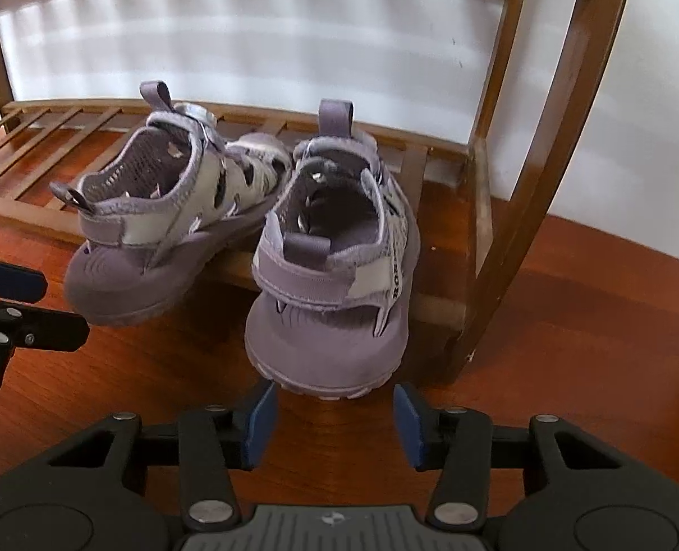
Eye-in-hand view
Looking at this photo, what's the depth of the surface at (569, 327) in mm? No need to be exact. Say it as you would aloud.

three hundred six millimetres

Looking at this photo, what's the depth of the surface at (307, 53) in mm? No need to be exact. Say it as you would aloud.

three hundred sixty-five millimetres

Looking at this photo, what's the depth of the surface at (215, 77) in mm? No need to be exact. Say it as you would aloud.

four hundred one millimetres

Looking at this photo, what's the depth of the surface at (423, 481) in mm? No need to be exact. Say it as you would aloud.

two hundred eighteen millimetres

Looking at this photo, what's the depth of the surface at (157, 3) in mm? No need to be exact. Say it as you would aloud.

three hundred forty-five millimetres

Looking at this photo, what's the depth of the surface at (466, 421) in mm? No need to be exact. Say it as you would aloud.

eighty-eight millimetres

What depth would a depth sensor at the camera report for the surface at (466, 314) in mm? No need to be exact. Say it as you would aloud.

two hundred thirty-five millimetres

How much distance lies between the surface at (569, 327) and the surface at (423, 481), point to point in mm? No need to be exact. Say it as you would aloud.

one hundred eighty-three millimetres

